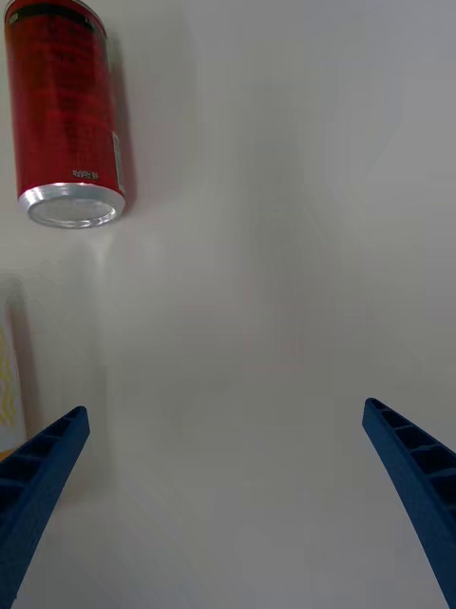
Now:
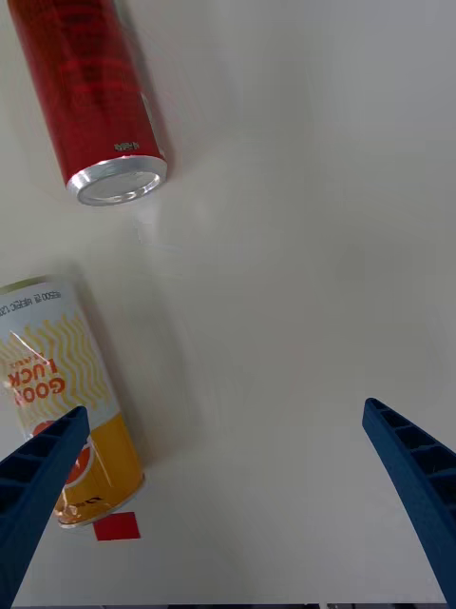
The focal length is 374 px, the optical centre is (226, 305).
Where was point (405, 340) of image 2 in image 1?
[326, 407]
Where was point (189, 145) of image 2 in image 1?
[151, 188]
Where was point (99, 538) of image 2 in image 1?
out of view
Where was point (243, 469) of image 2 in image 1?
[147, 525]
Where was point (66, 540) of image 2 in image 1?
out of view
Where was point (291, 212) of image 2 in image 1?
[236, 267]
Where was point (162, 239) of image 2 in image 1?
[108, 271]
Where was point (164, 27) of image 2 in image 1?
[149, 83]
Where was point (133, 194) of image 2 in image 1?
[87, 223]
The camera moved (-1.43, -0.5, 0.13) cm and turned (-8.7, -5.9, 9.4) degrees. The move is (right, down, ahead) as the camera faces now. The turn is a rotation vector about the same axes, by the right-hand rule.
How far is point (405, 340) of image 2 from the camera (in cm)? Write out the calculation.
Same point in image 1: (326, 407)
Lens distortion: small
With the camera's turn undone = (326, 407) rotated by (8.7, 5.9, -9.4) degrees = (376, 330)
Shift in x = 376 - 405 = -29 px
Pixels from centre = 376 - 226 = 150 px
Depth = (focal length * move right - pixels from centre * move ahead) / shift = (374 * (-1.43) - 150 * 0.13) / (-29) = (-534.82 - 19.5) / (-29) = -554.32 / (-29) = 19.1 cm
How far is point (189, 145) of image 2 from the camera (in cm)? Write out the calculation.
Same point in image 1: (151, 188)
Lens distortion: small
With the camera's turn undone = (151, 188) rotated by (8.7, 5.9, -9.4) degrees = (164, 137)
Shift in x = 164 - 189 = -25 px
Pixels from centre = 164 - 226 = -62 px
Depth = (focal length * move right - pixels from centre * move ahead) / shift = (374 * (-1.43) - (-62) * 0.13) / (-25) = (-534.82 - (-8.06)) / (-25) = -526.76 / (-25) = 21.1 cm
